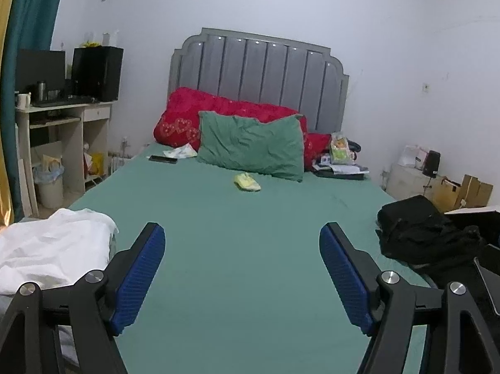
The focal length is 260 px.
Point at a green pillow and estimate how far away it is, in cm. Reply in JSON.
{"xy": [252, 145], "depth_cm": 137.4}
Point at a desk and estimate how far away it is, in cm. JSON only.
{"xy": [59, 135], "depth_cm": 159.9}
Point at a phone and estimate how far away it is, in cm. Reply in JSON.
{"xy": [162, 158], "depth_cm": 136.5}
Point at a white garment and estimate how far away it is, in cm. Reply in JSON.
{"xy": [46, 251], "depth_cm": 30.4}
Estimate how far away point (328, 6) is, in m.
1.783
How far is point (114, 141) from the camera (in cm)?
202.5
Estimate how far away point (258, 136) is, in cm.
138.9
